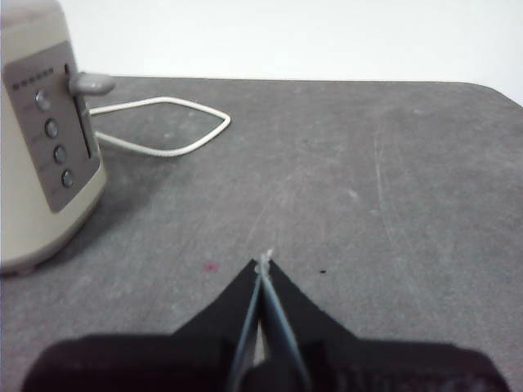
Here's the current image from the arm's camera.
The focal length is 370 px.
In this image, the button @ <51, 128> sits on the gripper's left.
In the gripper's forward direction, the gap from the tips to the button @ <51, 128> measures 0.144 meters.
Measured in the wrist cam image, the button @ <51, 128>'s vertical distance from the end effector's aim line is 0.022 meters up.
